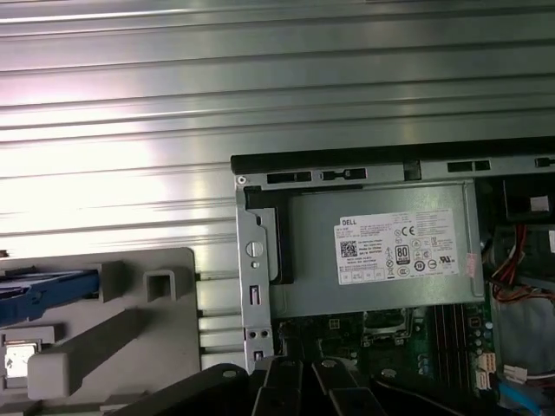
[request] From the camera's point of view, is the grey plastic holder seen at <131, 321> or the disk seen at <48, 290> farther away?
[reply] I think the grey plastic holder.
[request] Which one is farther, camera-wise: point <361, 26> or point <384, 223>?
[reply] Point <361, 26> is further away.
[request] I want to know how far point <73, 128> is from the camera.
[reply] Maybe 14.9 in.
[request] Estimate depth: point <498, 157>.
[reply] It's roughly 8.3 in from the lens.
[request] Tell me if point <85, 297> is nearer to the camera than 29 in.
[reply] Yes.
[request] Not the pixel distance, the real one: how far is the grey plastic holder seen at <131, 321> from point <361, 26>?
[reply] I get 16.0 in.
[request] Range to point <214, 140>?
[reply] Looks like 14.9 in.
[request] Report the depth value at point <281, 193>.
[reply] 8.3 in from the camera.
